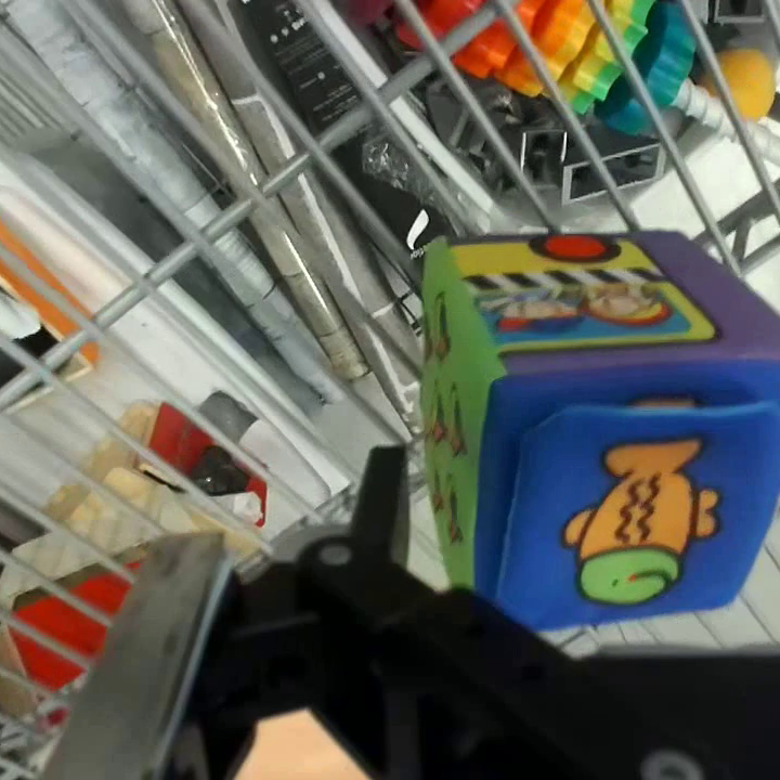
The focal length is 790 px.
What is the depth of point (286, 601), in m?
0.115
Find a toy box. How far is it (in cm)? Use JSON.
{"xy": [619, 372], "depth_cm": 14.6}
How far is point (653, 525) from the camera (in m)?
0.163
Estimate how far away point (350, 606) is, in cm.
10.5
